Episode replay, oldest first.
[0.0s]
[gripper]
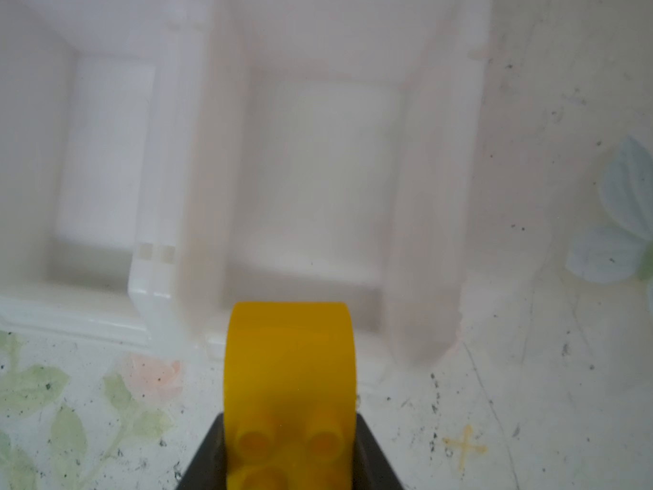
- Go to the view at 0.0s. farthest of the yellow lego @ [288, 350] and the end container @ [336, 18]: end container
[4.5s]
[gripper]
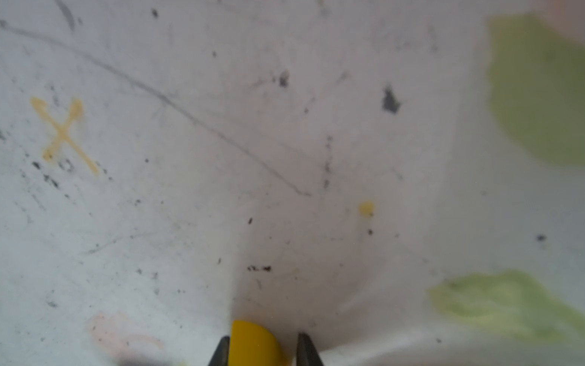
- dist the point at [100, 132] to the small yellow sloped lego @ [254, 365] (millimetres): 84
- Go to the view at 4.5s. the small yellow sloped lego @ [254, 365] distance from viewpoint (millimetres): 77
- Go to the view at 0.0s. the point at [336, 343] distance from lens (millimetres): 77
